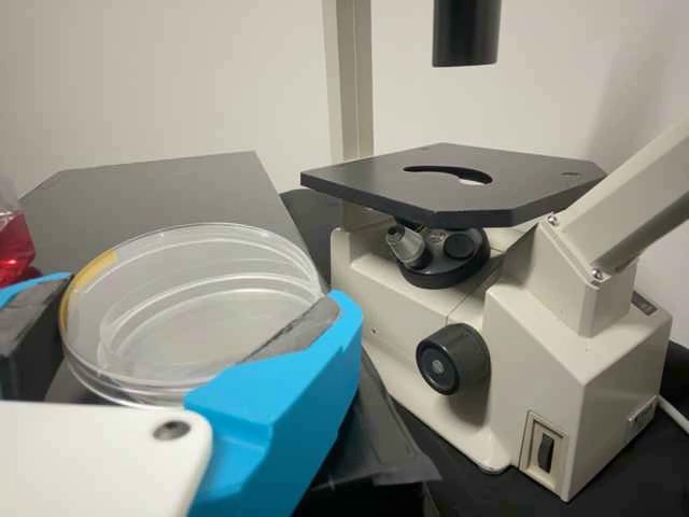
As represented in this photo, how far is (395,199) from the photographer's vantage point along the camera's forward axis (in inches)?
11.71

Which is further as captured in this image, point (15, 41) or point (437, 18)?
point (15, 41)

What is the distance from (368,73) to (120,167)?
33.1 cm

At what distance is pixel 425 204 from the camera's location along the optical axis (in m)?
0.284

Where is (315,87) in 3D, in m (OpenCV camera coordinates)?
(-0.051, -0.297, 0.825)

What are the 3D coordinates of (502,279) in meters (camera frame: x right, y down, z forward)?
(0.103, 0.014, 0.308)

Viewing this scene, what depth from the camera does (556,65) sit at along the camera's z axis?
0.483 meters

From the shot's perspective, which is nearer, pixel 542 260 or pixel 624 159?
pixel 542 260

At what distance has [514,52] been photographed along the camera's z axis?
0.517m

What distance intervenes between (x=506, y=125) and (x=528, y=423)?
37.2cm

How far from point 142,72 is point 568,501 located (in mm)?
846

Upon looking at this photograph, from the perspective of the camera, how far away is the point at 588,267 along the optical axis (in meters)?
0.269

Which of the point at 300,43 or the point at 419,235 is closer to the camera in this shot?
the point at 419,235

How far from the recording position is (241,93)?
82.4cm

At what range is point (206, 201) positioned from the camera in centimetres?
40.4

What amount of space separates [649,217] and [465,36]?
15.9 centimetres

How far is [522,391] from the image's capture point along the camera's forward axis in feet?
0.955

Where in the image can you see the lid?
[193, 306]
